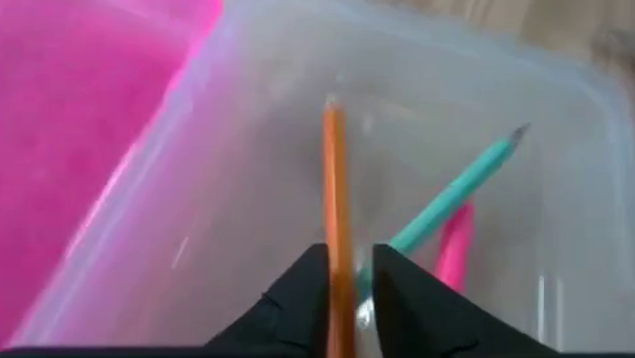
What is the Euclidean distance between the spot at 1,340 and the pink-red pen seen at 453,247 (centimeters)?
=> about 12.7 cm
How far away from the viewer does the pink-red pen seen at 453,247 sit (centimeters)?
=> about 12.2 cm
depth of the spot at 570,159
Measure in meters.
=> about 0.163 m
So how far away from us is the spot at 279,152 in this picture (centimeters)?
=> about 14.9 cm
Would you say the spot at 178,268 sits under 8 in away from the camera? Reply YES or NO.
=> YES
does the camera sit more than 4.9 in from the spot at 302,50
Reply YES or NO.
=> YES
